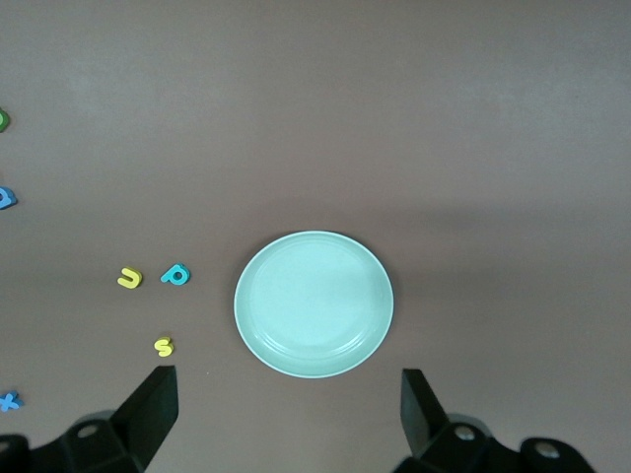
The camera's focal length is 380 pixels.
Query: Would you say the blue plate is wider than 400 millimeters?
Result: No.
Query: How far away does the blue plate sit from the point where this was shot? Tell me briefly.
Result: Along the camera's viewing axis, the blue plate is 495 millimeters out.
